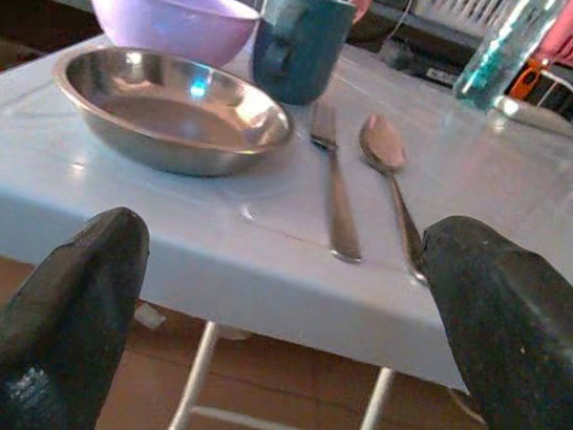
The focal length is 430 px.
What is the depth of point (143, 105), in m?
0.27
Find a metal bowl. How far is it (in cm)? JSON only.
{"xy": [181, 115], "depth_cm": 27.9}
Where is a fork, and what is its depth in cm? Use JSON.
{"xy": [322, 126], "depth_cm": 34.4}
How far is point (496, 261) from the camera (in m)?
0.07
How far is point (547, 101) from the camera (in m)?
0.77
